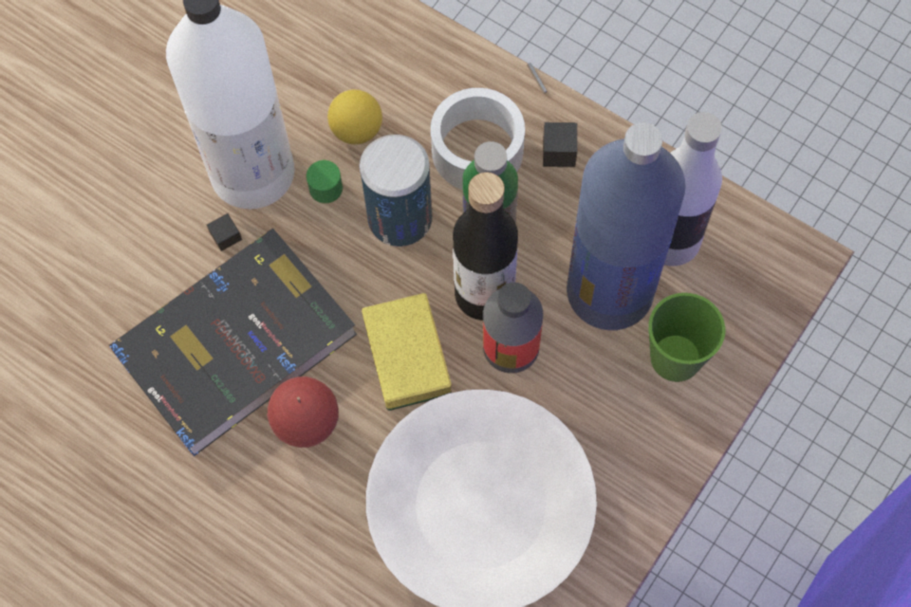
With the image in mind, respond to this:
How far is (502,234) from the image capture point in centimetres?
130.2

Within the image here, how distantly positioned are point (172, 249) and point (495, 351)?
355 mm

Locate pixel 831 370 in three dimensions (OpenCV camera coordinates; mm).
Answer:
(621, 111, 2411)

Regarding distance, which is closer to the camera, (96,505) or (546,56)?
(96,505)

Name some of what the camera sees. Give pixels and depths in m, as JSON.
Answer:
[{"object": "cup", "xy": [684, 335], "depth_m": 1.432}, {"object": "cylinder", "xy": [325, 181], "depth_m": 1.476}]

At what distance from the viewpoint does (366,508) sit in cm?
135.3

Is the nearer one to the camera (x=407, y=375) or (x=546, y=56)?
(x=407, y=375)

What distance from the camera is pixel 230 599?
1.347 meters

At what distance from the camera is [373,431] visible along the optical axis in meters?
1.407

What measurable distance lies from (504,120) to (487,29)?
1197 millimetres

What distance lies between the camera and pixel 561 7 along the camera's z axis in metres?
2.687

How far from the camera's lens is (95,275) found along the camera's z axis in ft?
4.834

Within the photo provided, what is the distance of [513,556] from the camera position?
4.446 ft

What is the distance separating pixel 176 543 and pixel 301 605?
0.434 ft

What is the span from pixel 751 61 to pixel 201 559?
64.48 inches

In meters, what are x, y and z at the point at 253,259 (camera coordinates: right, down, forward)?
(-0.200, -0.044, 1.449)

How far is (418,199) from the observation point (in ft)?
4.586

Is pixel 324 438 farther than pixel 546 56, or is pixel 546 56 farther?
pixel 546 56
